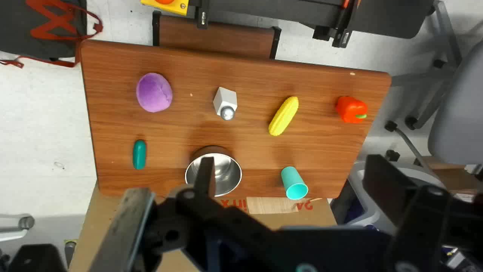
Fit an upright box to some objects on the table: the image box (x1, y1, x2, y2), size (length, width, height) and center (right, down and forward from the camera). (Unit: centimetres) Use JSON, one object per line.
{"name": "purple plush ball", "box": [136, 73, 172, 113], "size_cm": [5.6, 5.4, 5.8], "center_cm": [-15.0, -8.3, 48.3]}
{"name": "white salt shaker", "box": [213, 87, 237, 120], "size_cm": [3.4, 3.3, 6.7], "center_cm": [-3.1, -6.3, 51.2]}
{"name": "red toy bell pepper", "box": [336, 96, 368, 124], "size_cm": [4.4, 3.3, 6.4], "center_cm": [22.0, -5.7, 56.1]}
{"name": "yellow toy corn", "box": [269, 96, 299, 136], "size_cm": [8.7, 3.0, 2.8], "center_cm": [8.5, -4.3, 56.9]}
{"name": "green cylindrical object", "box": [132, 140, 146, 170], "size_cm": [6.4, 2.6, 2.5], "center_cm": [-21.0, 3.6, 57.4]}
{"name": "turquoise cup", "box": [281, 166, 308, 200], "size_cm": [5.3, 4.8, 6.3], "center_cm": [12.3, 11.1, 65.8]}

